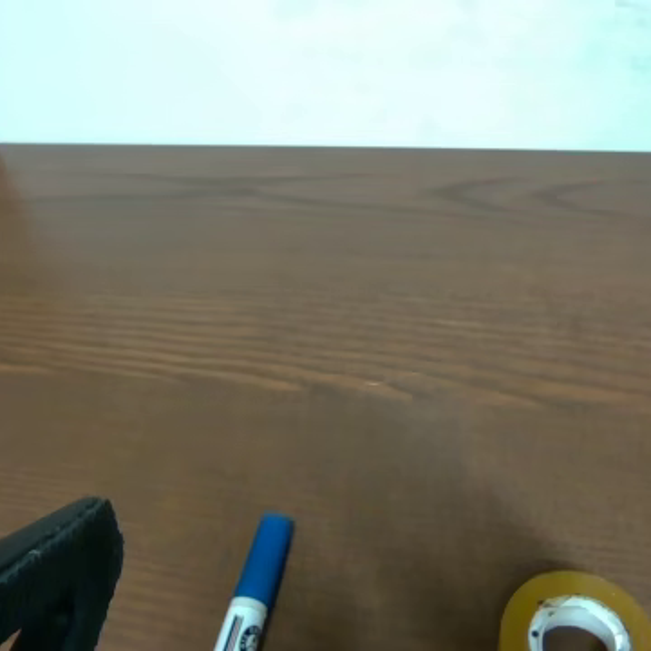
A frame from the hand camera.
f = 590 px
Prompt: Which way would a fan aimed from the yellow tape roll near (554, 584) at the marker near (257, 588) push the air, left or right as seen by the camera?
1: left
2: right
Response: 1

Prompt: In a mirrored copy of this image, which would be further right, the yellow tape roll near (554, 584) or the marker near (257, 588)?
1: the marker
2: the yellow tape roll
Response: 1

